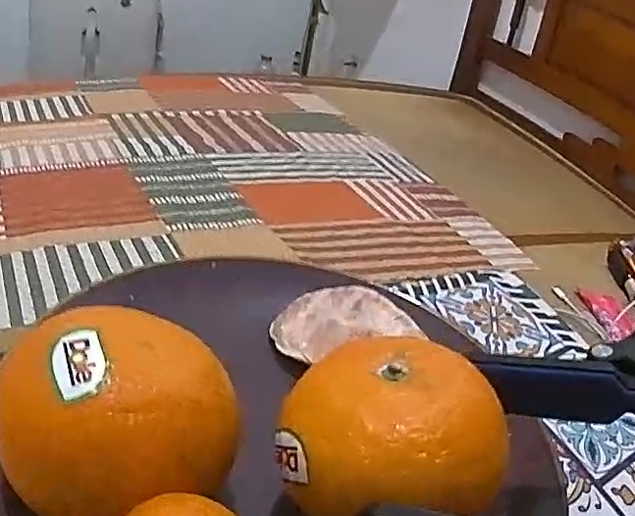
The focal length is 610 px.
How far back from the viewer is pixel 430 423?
0.14 meters

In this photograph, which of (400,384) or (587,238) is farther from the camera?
(587,238)

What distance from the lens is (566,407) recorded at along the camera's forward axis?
0.16 metres

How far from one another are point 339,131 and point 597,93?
0.71 m

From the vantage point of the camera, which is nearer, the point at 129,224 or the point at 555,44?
the point at 129,224

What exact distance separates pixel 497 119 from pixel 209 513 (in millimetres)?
1628

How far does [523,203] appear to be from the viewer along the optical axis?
107.2cm

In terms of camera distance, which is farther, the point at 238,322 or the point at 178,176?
the point at 178,176

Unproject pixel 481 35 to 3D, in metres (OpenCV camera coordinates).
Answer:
(0.488, -0.653, 1.626)

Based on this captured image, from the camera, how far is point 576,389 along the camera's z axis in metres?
0.16

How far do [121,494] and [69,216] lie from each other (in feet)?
2.03

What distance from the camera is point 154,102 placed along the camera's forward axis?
108.0 centimetres

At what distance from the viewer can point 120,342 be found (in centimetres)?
13.7

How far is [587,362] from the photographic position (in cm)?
16.2

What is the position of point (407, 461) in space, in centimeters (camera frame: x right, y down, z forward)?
(2.2, 4.6, 13.4)

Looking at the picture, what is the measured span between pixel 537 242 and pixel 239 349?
0.80 m

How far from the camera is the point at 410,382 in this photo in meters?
0.15

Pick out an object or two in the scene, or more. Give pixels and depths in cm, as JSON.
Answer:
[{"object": "bed", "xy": [29, 198], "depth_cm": 69.7}]
